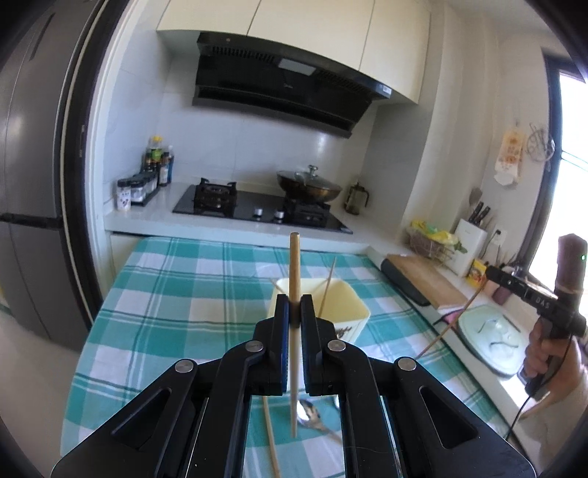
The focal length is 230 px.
Seen from the camera, of pixel (191,143) and pixel (254,211) the further one is pixel (191,143).
Pixel (191,143) lies at a distance from pixel (328,223) of about eighty-three centimetres.
The camera sees pixel (118,162) at a depth of sixty-one centimetres.
Of pixel (328,223) and pixel (247,172), the one with the larger depth is pixel (247,172).
